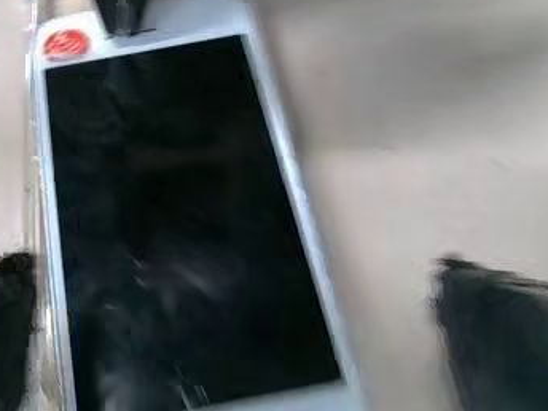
Determine whether the spot at pixel column 367, row 212 is located at a distance greater than 60 millimeters from the camera. Answer yes or no.
Yes.
Determine whether the spot at pixel column 13, row 333 is located at a distance greater than 200 millimeters from the camera. Answer yes or no.
No.
Determine whether the spot at pixel column 201, row 340 is located at a distance greater than 300 millimeters from the camera. Answer yes or no.
No.
Determine whether the spot at pixel column 317, row 303 is located at a distance greater than 300 millimeters from the camera. Answer yes or no.
No.
Determine whether the spot at pixel column 244, row 144 is located at a distance greater than 280 millimeters from the camera. Answer yes or no.
No.
Determine whether the spot at pixel column 416, row 123 is located at a distance greater than 70 millimeters from the camera. Answer yes or no.
Yes.
How far is the spot at pixel column 411, row 171 from where the picture was taken? Answer in a sentence.
It's roughly 154 millimeters from the lens.
